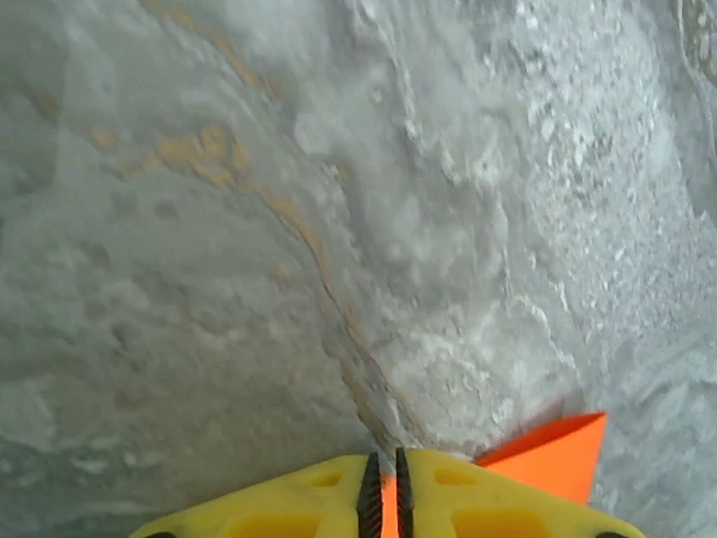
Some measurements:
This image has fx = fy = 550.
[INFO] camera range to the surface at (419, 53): 79 mm.
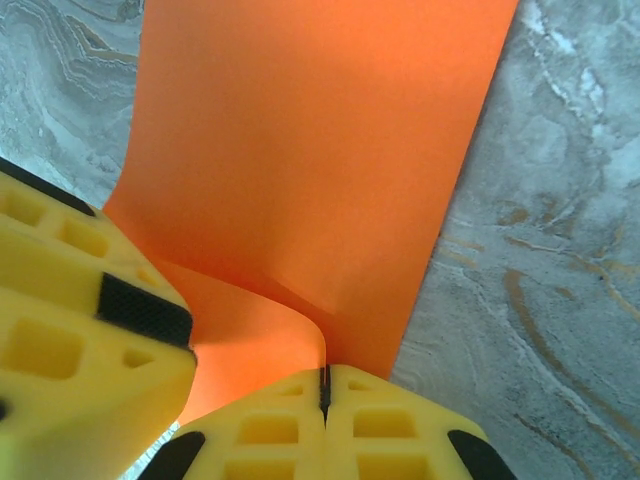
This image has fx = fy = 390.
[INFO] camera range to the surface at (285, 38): 90 mm.
